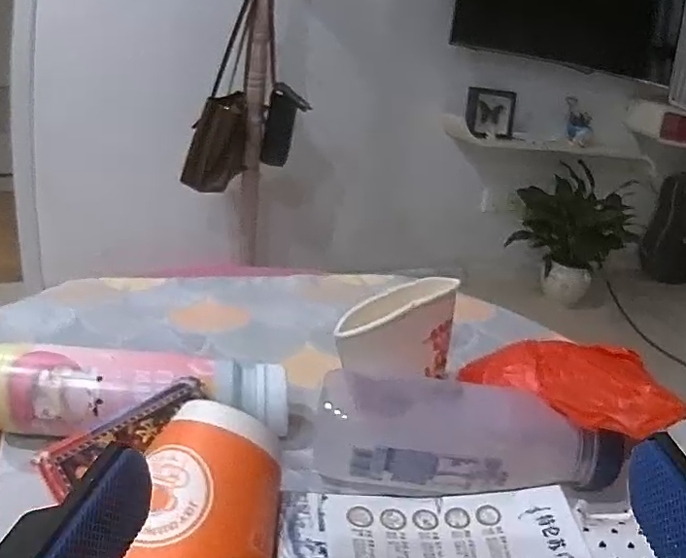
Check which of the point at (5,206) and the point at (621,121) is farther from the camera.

the point at (5,206)

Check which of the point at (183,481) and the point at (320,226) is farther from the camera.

the point at (320,226)

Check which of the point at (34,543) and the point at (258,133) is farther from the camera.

the point at (258,133)

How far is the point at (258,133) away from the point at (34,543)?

1.54 metres

